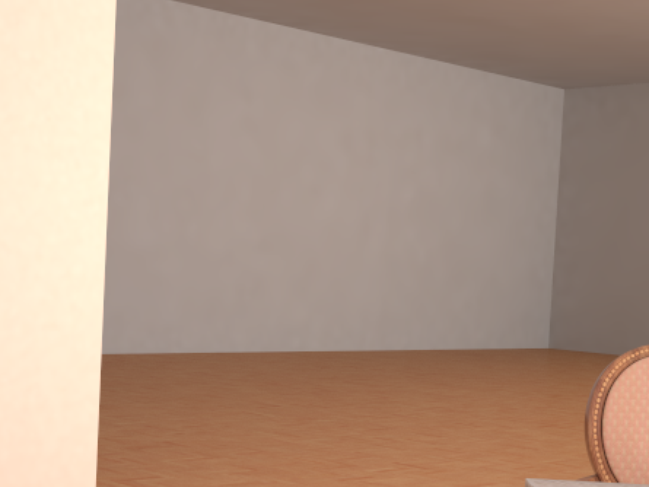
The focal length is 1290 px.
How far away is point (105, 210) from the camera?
193 inches

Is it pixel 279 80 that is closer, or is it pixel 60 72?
pixel 60 72

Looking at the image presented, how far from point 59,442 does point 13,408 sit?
241 millimetres

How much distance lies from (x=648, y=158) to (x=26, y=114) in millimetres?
15672

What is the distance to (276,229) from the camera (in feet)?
52.6

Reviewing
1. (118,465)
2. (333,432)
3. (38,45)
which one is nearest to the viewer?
(38,45)

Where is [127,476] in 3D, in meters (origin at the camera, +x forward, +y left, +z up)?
(6.27, 0.97, -1.14)

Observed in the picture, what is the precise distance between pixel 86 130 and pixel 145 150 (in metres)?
9.82

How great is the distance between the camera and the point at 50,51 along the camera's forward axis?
185 inches

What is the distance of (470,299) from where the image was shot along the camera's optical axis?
18787mm

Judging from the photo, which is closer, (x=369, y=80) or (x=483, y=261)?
(x=369, y=80)

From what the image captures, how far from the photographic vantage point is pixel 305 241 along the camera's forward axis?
16.4 metres

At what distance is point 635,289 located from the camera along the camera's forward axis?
1920 cm

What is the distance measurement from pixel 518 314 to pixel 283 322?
4.89 metres

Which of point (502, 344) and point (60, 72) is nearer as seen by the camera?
point (60, 72)

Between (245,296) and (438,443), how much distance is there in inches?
307

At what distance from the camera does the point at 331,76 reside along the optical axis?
16648 millimetres

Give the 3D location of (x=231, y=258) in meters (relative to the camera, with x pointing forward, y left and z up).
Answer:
(15.51, 1.12, -0.19)

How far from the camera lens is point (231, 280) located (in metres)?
15.5

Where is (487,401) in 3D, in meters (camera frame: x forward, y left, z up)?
(11.05, -1.40, -1.36)

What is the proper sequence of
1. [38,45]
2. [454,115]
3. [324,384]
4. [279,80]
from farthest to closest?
[454,115] > [279,80] > [324,384] > [38,45]

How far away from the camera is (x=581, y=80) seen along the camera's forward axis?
19355mm

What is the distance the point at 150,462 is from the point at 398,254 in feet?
36.6
